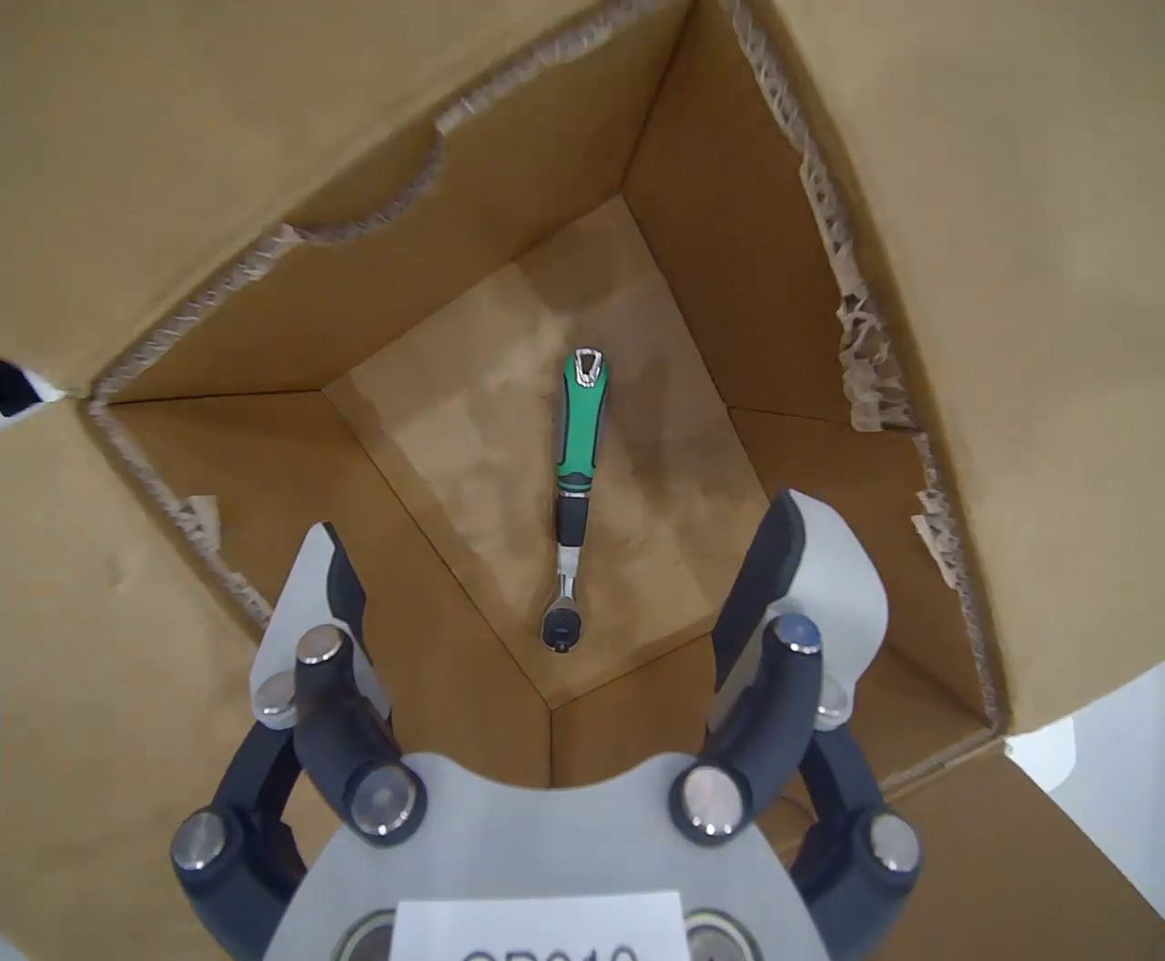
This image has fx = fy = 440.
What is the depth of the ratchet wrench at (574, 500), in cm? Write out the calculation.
Physical size ≈ 20.0 cm
Endpoints: (562, 653), (588, 346)
Apparent size = √((588 − 562)² + (653 − 346)²) = 308 px
Distance = focal length × physical size ÷ apparent size = 440 × 20.0 ÷ 308 = 28.6 cm
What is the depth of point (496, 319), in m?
0.28
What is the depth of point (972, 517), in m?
0.14
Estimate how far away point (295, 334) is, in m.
0.18
